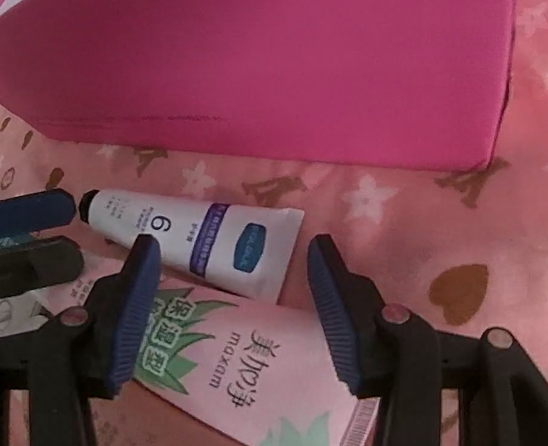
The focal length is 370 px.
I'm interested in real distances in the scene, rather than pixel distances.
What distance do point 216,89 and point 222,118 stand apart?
19 mm

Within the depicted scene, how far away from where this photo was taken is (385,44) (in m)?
0.074

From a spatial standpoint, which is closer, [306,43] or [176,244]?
[306,43]

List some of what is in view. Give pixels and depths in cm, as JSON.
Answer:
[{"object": "white tube", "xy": [196, 239], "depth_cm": 13.5}]

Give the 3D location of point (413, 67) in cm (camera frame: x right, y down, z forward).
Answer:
(3.4, -3.5, 7.8)

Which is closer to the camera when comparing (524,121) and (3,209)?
(524,121)

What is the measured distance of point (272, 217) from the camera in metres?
0.135

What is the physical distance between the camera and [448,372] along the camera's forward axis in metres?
0.075

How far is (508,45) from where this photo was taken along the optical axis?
61mm

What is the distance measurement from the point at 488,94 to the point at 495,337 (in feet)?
0.192

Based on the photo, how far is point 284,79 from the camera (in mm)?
97

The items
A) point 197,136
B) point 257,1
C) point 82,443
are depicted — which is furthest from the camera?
point 197,136

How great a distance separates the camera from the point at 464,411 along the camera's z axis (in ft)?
0.241

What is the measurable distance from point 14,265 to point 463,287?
0.148m

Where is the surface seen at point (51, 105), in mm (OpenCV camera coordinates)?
(-120, -60, 169)

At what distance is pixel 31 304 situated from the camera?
0.149 meters

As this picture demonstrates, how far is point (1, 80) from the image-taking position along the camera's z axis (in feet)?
0.508

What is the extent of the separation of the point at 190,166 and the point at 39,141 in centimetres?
16.2
